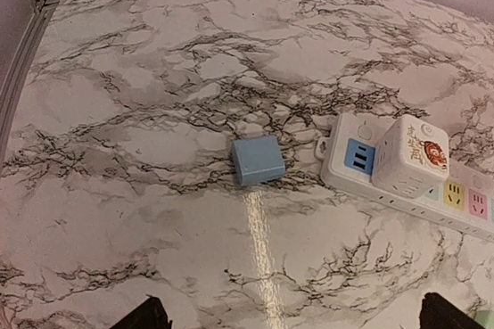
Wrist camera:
[request] If the left side of the image is trimmed away right up to the gripper, is the power strip removed?
[reply] No
[request] For the shortest reach from an image edge to the power strip, should the arm enter from the right or left edge?
[reply] Right
